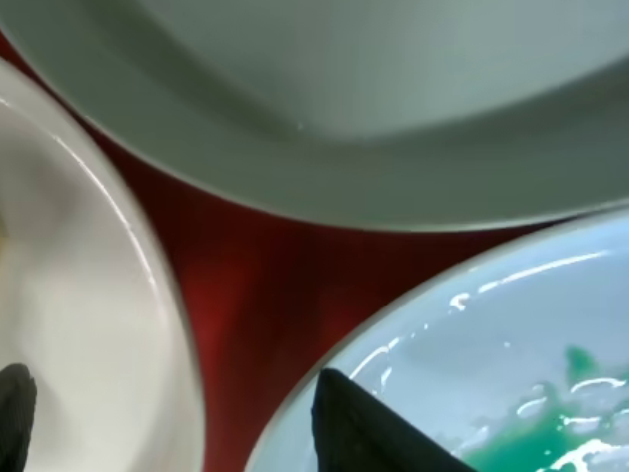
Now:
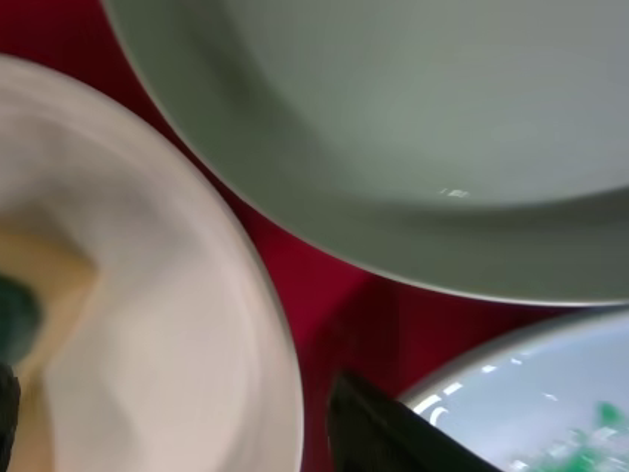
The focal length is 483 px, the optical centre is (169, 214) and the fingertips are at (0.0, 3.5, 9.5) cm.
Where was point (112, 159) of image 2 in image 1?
[2, 112]
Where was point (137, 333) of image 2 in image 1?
[48, 293]
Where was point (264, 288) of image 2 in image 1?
[156, 243]
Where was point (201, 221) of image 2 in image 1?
[91, 171]
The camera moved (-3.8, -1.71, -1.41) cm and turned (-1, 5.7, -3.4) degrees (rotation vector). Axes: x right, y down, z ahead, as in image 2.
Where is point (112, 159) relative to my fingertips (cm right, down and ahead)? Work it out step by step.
In image 1: (2, 112)
Lens distortion: small
Corrected for the turn = (2, 112) rotated by (1, -5.7, 3.4) degrees = (-48, 87)
Shift in x = -48 - 112 = -160 px
Pixels from centre = -48 - 169 = -217 px
Depth = (focal length * move right - pixels from centre * move ahead) / shift = (483 * (-3.8) - (-217) * (-1.41)) / (-160) = (-1835.4 - 305.97) / (-160) = -2141.37 / (-160) = 13.4 cm
Right of the camera = (x - centre x) * depth / focal length = (112 - 169) * 13.4 / 483 = -1.6 cm
Down from the camera = (y - centre y) * depth / focal length = (159 - 214) * 13.4 / 483 = -1.5 cm
Offset = (right, down, depth) - fingertips = (-1.6, -1.5, 13.4) - (0.0, 3.5, 9.5) = (-1.6, -5.0, 3.9) cm
Is that point where the fingertips would close? no
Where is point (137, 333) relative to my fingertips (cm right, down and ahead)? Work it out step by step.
In image 1: (48, 293)
Lens distortion: small
Corrected for the turn = (48, 293) rotated by (1, -5.7, 3.4) degrees = (-9, 278)
Shift in x = -9 - 137 = -146 px
Pixels from centre = -9 - 169 = -178 px
Depth = (focal length * move right - pixels from centre * move ahead) / shift = (483 * (-3.8) - (-178) * (-1.41)) / (-146) = (-1835.4 - 250.98) / (-146) = -2086.38 / (-146) = 14.3 cm
Right of the camera = (x - centre x) * depth / focal length = (137 - 169) * 14.3 / 483 = -0.9 cm
Down from the camera = (y - centre y) * depth / focal length = (333 - 214) * 14.3 / 483 = 3.5 cm
Offset = (right, down, depth) - fingertips = (-0.9, 3.5, 14.3) - (0.0, 3.5, 9.5) = (-0.9, 0.0, 4.8) cm
Is that point where the fingertips would close? no
